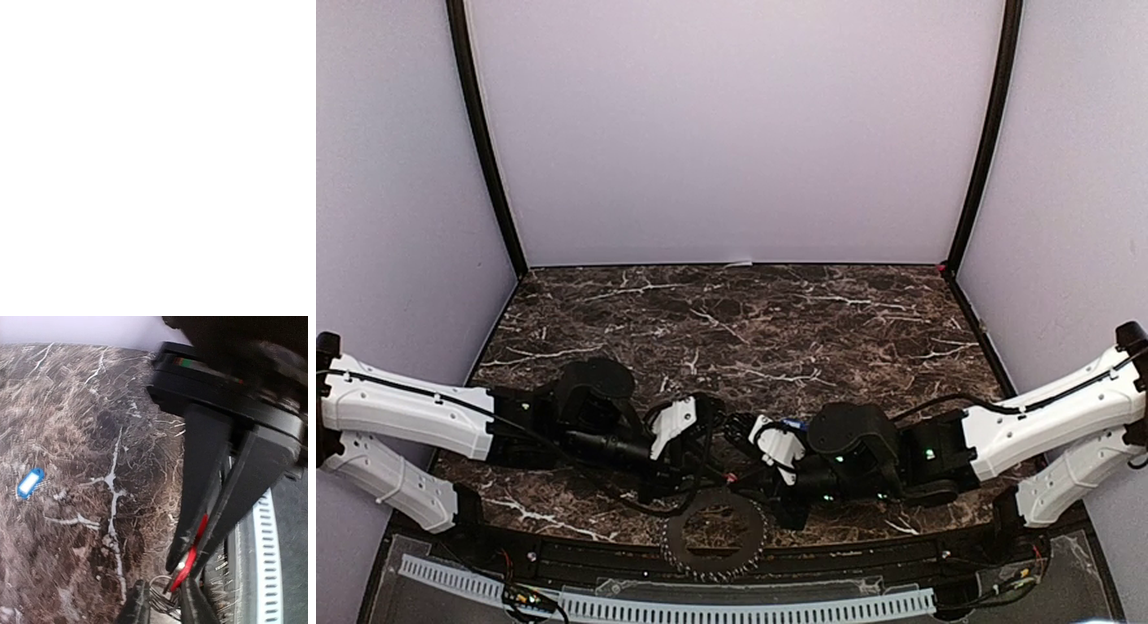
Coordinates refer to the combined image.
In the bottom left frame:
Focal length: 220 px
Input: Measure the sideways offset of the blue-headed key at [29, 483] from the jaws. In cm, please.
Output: left by 17.7
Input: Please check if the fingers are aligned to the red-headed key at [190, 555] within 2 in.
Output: Yes
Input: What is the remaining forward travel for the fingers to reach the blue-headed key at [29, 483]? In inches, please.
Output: 6.5
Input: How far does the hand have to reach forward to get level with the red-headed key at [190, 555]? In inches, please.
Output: 0.3
